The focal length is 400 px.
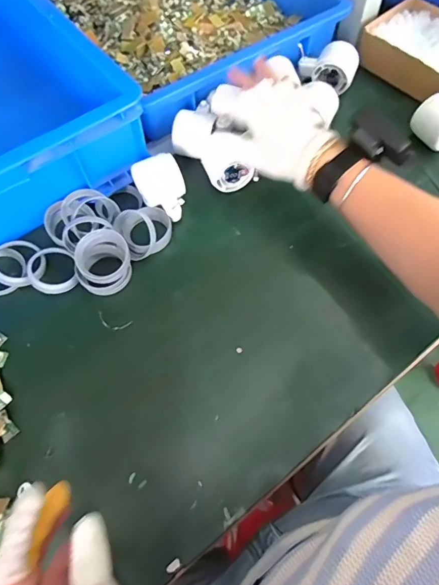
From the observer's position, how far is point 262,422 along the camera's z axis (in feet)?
1.334

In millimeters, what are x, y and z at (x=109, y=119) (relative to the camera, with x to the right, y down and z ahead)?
(-125, -196, 457)

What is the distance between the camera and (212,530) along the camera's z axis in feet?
1.188

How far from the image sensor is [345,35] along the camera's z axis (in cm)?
65.0

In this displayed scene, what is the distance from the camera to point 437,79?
1.801 ft

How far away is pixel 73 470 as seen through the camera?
0.392 m

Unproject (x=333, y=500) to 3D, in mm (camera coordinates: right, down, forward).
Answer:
(139, 254, 494)

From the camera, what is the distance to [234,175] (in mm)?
517

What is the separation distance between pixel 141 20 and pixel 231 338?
0.547 meters

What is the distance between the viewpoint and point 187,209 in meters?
0.566

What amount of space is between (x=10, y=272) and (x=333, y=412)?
401mm

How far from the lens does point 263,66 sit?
0.500 meters

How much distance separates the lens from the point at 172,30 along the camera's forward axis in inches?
25.06

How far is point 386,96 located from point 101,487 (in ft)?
2.131

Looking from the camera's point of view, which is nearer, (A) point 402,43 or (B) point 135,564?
(B) point 135,564

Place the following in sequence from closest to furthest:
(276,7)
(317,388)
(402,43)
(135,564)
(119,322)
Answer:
(135,564), (317,388), (119,322), (402,43), (276,7)

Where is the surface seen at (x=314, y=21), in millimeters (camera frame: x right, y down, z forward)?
(141, -402, 586)

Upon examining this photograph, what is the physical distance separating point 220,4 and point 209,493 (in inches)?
30.85

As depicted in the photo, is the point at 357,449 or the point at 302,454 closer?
the point at 302,454

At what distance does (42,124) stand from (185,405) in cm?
51.6

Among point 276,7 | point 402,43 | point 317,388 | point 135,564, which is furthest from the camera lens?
point 276,7

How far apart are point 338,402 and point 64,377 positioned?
28.5 cm
